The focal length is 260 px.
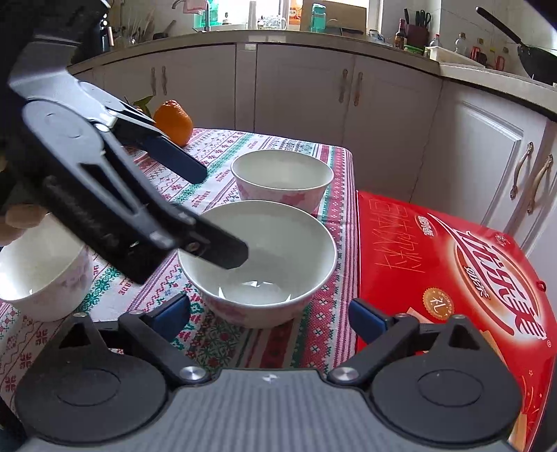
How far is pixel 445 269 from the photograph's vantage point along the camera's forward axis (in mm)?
251

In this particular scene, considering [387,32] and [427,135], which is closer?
[427,135]

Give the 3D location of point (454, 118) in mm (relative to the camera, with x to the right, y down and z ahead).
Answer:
(653, -423, 670)

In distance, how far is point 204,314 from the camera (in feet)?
0.610

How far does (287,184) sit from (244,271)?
143 mm

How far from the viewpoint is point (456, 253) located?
271 millimetres

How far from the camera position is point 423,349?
0.076m

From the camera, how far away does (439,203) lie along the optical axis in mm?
796

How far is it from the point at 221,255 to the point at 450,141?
0.960m

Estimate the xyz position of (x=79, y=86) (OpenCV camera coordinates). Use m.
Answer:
(-0.113, -0.090, 0.102)

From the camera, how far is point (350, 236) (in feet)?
0.896

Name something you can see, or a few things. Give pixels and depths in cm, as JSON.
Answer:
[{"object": "desk", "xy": [216, 156], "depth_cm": 42.2}]

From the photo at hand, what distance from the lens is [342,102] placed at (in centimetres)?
89.8

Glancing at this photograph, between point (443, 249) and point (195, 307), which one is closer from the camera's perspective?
point (195, 307)

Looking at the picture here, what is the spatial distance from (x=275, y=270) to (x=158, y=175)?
10.17 inches

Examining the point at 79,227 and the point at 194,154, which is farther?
the point at 194,154

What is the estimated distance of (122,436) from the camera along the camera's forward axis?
31 millimetres

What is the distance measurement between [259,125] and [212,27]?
807mm
